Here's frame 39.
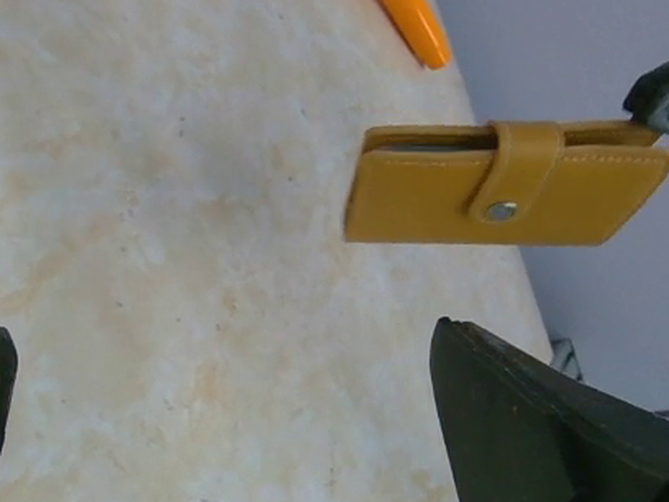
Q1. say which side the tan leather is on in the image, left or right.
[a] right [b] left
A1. a

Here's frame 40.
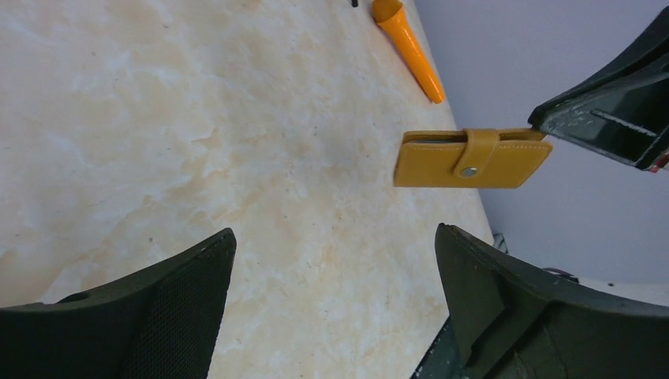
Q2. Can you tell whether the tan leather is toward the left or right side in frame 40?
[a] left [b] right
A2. b

